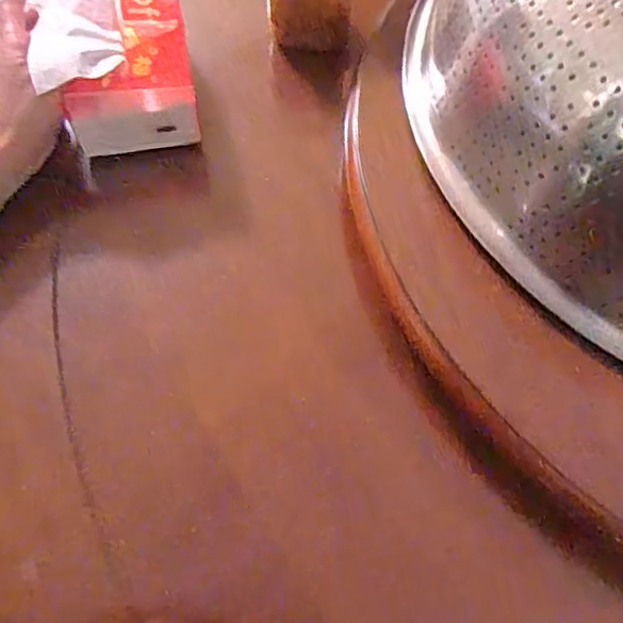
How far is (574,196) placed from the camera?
320 mm

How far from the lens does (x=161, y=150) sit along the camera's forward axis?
47.1 centimetres

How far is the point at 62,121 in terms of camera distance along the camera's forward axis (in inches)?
17.16

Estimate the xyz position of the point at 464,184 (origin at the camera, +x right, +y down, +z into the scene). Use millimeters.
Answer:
(99, -82, 392)

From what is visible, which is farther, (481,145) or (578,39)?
(481,145)

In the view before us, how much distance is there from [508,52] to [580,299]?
14.2 centimetres

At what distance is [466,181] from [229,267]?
6.96 inches

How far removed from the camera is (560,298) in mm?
353

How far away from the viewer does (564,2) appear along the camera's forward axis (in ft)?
0.986

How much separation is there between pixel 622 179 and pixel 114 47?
343mm

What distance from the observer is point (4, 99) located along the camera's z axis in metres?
0.418

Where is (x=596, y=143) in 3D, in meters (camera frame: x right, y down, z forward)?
(0.142, -0.084, 0.301)

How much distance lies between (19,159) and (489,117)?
0.316 meters

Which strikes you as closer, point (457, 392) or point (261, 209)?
point (457, 392)

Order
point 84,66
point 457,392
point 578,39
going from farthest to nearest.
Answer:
point 84,66, point 457,392, point 578,39

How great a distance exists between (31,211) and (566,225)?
1.162ft

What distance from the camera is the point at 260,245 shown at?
1.476 ft

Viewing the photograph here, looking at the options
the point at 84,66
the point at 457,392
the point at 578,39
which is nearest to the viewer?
the point at 578,39

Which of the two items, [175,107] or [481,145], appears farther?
[175,107]

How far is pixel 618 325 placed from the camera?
0.336 metres

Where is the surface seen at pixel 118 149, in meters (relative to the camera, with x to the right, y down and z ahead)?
(-0.147, -0.124, 0.465)

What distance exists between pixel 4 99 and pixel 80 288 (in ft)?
0.453

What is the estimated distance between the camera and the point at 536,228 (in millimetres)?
348
